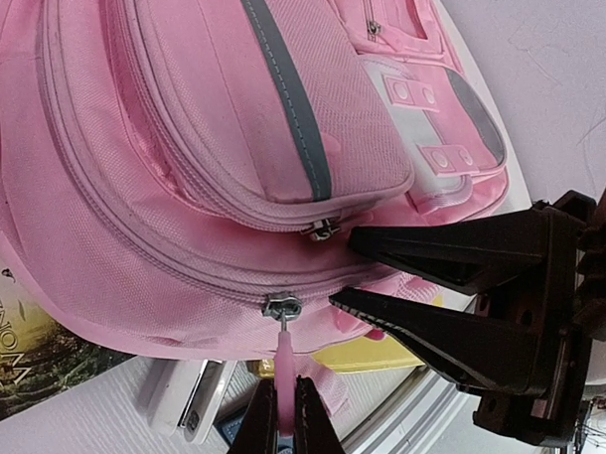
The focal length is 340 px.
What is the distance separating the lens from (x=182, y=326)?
0.102 metres

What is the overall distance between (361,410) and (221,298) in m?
0.251

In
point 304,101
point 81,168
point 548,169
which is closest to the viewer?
point 81,168

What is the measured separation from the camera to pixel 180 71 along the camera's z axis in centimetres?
9.6

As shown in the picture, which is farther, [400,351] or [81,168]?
[400,351]

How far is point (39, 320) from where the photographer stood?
0.512 feet

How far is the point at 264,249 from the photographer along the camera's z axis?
0.113 meters

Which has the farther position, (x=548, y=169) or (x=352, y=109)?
(x=548, y=169)

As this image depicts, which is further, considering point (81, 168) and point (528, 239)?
point (528, 239)

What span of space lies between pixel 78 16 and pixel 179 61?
1.65 inches

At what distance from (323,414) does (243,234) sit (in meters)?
0.062

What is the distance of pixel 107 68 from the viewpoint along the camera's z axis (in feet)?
0.298

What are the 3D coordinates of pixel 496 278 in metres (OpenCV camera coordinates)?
(0.083, 0.023, 0.129)

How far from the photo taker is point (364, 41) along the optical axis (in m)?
0.231

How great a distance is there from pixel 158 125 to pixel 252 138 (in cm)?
3.2

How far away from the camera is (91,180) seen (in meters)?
0.084

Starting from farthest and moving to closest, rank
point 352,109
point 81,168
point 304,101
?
point 352,109, point 304,101, point 81,168

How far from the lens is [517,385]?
8.7 cm

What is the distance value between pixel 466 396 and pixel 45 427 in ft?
1.437

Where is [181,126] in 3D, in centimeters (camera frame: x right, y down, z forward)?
(-3.5, -2.9, 9.2)

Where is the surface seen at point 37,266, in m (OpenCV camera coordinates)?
(-0.085, 0.013, 0.085)

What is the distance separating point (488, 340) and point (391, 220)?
7.8 centimetres

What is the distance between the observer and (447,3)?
574mm
